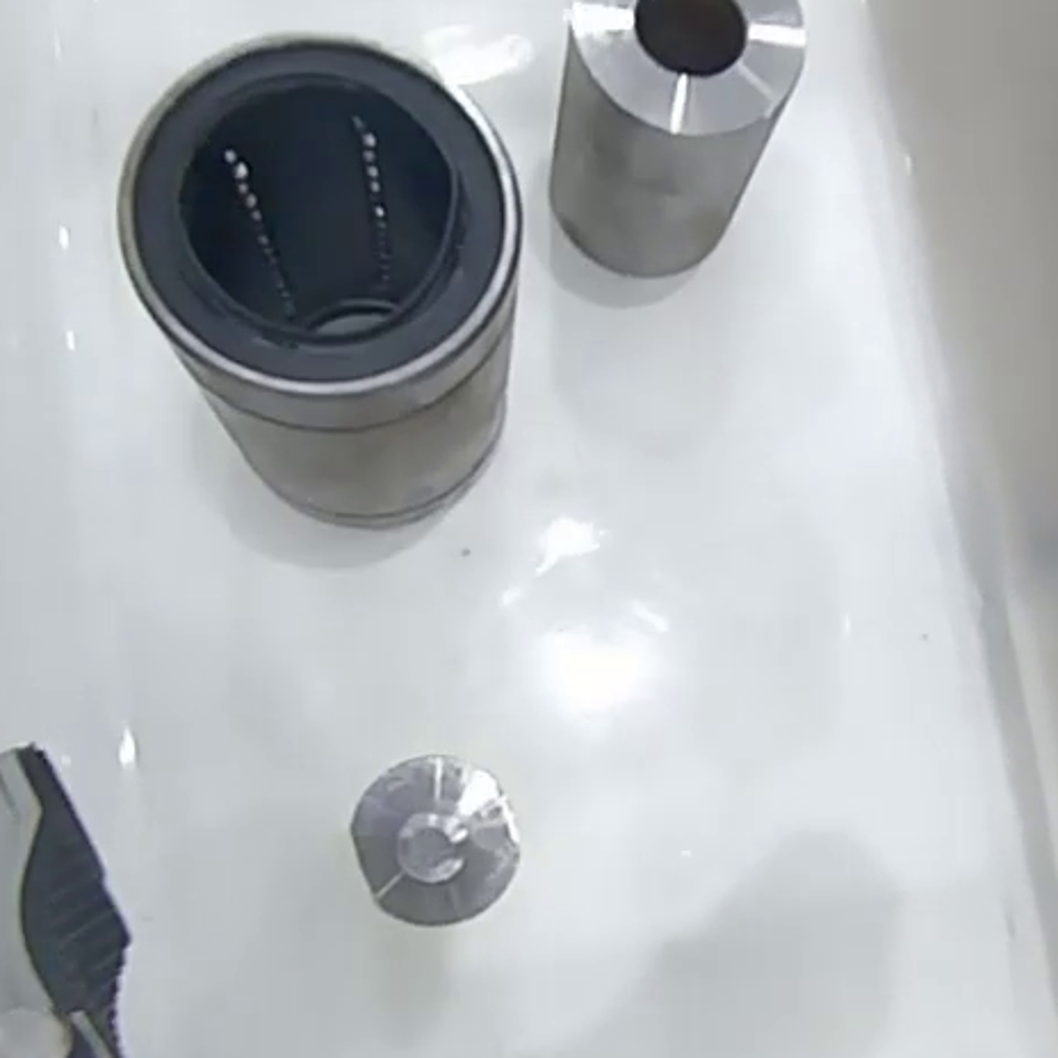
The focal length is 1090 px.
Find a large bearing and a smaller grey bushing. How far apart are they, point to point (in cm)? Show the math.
Large bearing: pixel (320, 208), depth ≈ 17.0 cm
Smaller grey bushing: pixel (685, 23), depth ≈ 17.5 cm
Difference across the image ≈ 6.6 cm
Depth difference = 17.5 - 17.0 = 0.5 cm
Total distance = sqrt(difference across the image^2 + depth difference^2) = sqrt(6.6^2 + 0.5^2) = 6.6 cm
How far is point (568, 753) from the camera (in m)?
0.209
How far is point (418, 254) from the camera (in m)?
0.173
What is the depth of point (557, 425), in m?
0.215
